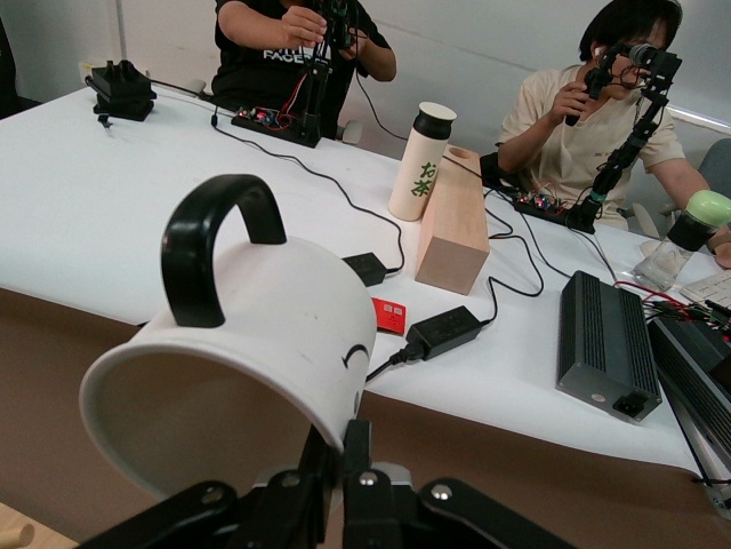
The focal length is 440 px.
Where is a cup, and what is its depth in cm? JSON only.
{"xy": [255, 357], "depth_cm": 12.5}
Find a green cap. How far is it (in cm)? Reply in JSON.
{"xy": [709, 206], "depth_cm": 80.0}
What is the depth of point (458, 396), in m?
0.568
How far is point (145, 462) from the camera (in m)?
0.169
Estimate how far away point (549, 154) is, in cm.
133.3
